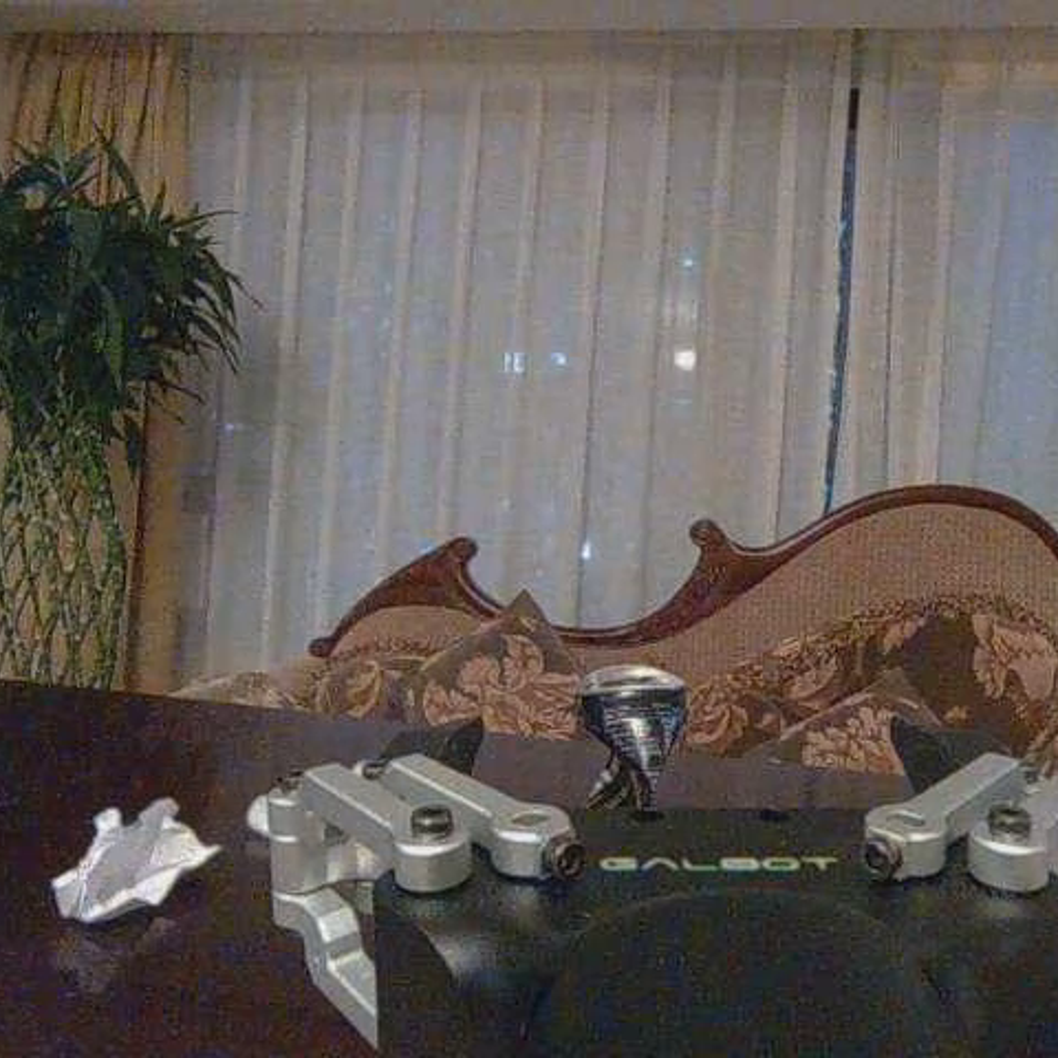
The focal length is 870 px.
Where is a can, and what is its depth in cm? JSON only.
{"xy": [631, 721], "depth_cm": 39.5}
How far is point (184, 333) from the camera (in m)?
2.178
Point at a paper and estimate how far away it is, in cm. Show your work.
Pixel: (135, 860)
Endpoints: (62, 917), (177, 818)
Size in pixels = √((177 - 62)² + (917 - 818)²) = 152 px
Physical size ≈ 6.2 cm
Distance from the camera = focal length · physical size / size in pixels = 870 · 6.2 / 152 = 35.5 cm
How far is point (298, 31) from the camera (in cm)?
255.2
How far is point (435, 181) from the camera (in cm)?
264.4
